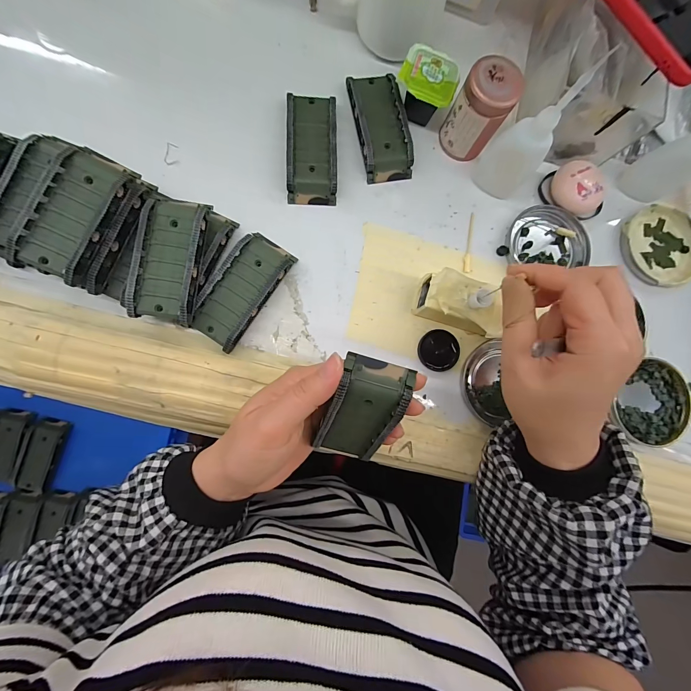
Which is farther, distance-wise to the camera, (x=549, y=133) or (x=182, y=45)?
(x=182, y=45)

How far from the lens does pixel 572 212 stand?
0.313 metres

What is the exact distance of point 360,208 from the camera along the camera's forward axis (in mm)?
299

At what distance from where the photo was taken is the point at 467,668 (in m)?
0.175

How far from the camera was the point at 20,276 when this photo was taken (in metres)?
0.264

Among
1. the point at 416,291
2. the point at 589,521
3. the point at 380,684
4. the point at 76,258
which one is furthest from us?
the point at 416,291

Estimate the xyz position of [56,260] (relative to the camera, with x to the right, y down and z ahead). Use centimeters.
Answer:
(-20.5, -6.0, 23.4)

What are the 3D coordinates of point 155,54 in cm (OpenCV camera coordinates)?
(-17.4, -26.7, 30.3)

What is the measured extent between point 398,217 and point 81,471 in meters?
0.564

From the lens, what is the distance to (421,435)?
0.932 ft

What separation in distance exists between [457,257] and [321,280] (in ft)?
0.420

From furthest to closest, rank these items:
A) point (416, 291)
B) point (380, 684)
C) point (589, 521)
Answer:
1. point (416, 291)
2. point (589, 521)
3. point (380, 684)

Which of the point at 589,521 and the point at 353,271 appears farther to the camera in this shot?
the point at 353,271

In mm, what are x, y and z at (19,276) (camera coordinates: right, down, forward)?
(-261, -55, 264)

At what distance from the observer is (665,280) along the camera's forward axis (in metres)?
0.322

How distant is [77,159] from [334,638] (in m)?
0.350

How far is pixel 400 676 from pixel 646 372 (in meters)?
0.325

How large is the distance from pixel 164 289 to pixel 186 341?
0.044m

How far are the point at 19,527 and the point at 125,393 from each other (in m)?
0.389

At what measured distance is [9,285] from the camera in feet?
0.864

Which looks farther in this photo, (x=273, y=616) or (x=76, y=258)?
(x=76, y=258)

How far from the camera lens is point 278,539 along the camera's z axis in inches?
8.62

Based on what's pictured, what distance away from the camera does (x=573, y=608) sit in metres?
0.244
